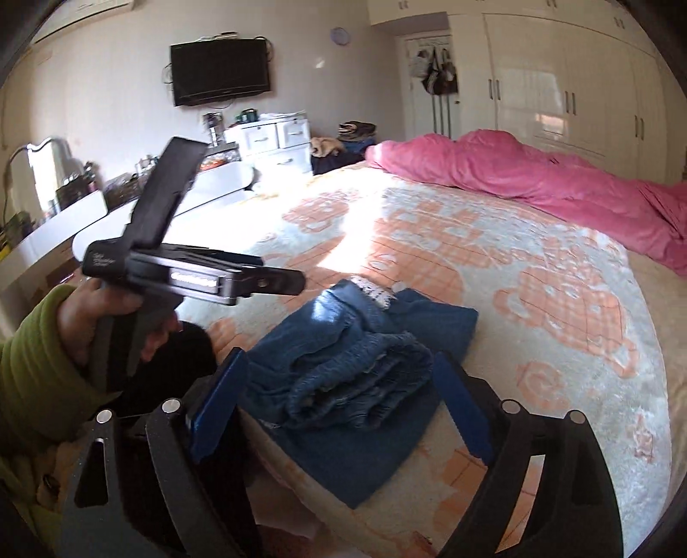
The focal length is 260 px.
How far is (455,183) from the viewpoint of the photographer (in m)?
0.817

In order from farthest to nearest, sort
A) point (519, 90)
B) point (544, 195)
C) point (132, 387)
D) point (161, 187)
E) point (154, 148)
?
point (519, 90)
point (154, 148)
point (544, 195)
point (132, 387)
point (161, 187)

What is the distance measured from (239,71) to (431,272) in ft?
6.583

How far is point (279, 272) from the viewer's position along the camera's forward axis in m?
0.178

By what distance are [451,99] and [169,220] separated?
11.997 ft

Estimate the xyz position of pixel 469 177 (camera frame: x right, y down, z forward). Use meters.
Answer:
(0.434, -0.354, 0.774)

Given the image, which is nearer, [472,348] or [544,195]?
[472,348]

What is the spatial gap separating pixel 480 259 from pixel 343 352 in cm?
32.8

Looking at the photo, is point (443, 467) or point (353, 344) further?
point (353, 344)

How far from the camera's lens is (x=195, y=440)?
0.198 feet

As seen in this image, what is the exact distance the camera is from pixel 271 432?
20.9 centimetres

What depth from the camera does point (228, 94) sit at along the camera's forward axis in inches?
54.97

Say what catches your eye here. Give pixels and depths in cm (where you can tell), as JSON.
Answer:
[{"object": "pants", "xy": [356, 373], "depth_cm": 19.5}, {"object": "desk", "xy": [51, 240]}]

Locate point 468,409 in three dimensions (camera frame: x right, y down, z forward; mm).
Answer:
(44, 45, 76)

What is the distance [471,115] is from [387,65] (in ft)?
4.505

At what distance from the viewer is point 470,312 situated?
10.68 inches

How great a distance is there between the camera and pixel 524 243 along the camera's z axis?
0.447 m

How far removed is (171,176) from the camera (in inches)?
5.34
